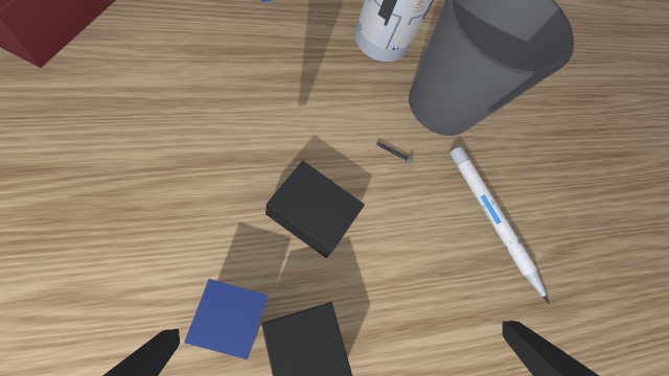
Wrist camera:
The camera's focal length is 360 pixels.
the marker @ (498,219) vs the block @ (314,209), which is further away the marker
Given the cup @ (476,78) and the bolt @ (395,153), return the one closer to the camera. the cup
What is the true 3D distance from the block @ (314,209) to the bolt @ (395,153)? 9.0 cm
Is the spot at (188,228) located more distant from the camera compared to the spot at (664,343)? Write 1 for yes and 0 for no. 0
